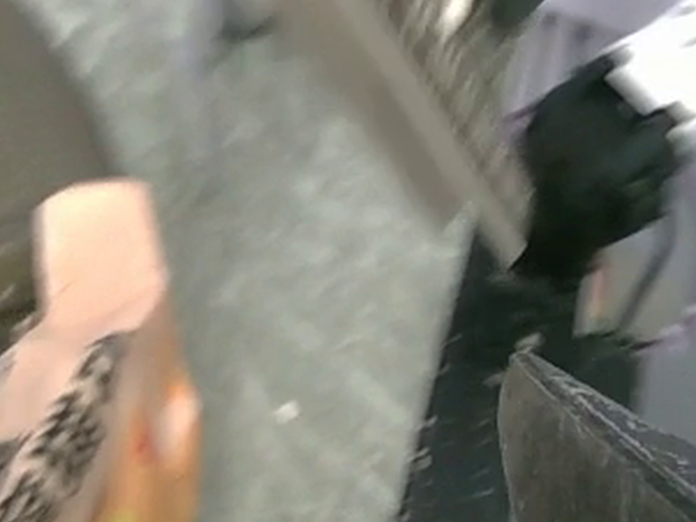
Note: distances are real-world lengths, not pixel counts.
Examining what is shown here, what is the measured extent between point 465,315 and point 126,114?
0.264 metres

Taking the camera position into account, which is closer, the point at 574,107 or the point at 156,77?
the point at 574,107

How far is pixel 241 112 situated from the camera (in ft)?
2.094

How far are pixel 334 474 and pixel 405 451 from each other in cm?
4.5

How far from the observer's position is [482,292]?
58.7 cm

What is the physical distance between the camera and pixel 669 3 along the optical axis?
0.780 meters

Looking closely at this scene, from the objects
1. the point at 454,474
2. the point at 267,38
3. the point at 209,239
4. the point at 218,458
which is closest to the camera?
the point at 218,458

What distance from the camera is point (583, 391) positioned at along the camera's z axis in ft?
0.408

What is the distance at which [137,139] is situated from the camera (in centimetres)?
59.7

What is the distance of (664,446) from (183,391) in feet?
0.955

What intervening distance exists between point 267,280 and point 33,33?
202 millimetres

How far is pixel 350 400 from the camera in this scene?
1.699ft

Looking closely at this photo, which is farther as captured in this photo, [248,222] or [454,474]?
[248,222]

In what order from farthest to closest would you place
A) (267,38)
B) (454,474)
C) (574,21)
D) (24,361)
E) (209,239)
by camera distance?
1. (574,21)
2. (267,38)
3. (209,239)
4. (454,474)
5. (24,361)

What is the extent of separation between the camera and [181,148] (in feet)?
1.977

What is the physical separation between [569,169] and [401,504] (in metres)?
0.206

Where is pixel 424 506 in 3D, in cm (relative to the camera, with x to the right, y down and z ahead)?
(4.0, 13.2, 48.8)

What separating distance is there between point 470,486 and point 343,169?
23.7 cm

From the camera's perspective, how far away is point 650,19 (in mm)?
793

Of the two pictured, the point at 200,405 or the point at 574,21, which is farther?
the point at 574,21

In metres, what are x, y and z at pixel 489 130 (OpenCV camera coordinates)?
(0.031, -0.029, 0.206)

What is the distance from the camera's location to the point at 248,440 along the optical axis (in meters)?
0.485

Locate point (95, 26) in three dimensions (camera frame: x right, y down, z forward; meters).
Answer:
(-0.186, -0.173, 0.656)
